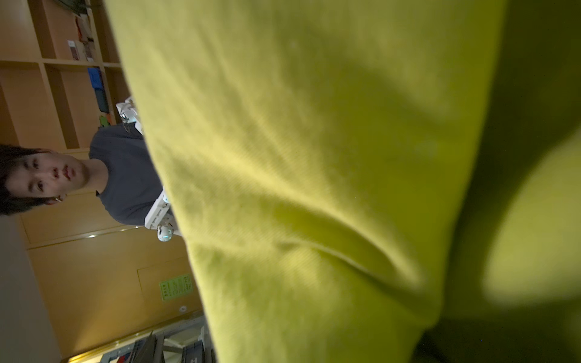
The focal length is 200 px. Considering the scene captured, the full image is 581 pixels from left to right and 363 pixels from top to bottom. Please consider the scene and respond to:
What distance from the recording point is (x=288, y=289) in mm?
61

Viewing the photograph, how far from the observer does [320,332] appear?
0.059 meters

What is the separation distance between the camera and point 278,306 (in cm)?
6.1

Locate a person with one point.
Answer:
(47,176)

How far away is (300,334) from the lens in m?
0.059

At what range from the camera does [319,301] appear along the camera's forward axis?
0.059m
